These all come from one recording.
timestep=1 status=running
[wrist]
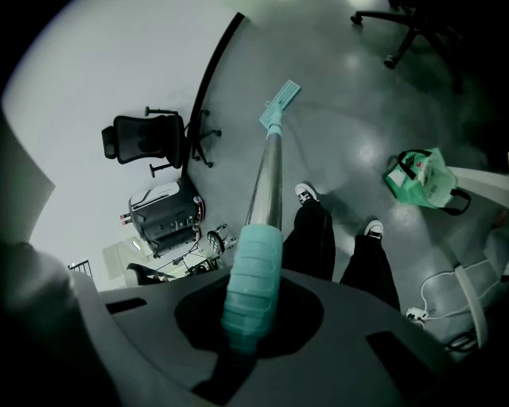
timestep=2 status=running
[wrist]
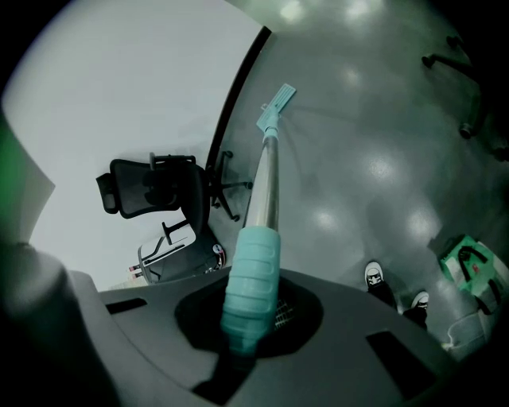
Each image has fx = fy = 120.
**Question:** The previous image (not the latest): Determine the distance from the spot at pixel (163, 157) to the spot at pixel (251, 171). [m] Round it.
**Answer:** I get 1.1 m.

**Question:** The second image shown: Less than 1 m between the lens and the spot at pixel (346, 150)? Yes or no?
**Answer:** Yes.

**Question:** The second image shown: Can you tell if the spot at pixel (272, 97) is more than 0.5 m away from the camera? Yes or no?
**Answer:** Yes.

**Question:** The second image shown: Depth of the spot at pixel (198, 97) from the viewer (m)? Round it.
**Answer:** That's 0.7 m.

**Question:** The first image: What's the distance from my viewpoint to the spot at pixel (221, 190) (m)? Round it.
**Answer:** Somewhere near 1.4 m.

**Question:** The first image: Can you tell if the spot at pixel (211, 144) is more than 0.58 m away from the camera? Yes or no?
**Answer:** Yes.

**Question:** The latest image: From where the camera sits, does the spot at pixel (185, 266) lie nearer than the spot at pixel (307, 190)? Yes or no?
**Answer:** No.

